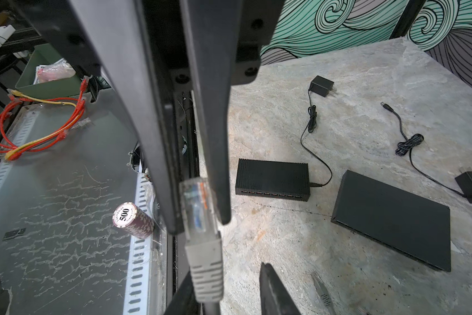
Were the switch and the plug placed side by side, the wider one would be the switch.
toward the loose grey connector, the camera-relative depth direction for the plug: farther
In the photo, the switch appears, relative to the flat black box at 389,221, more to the left.
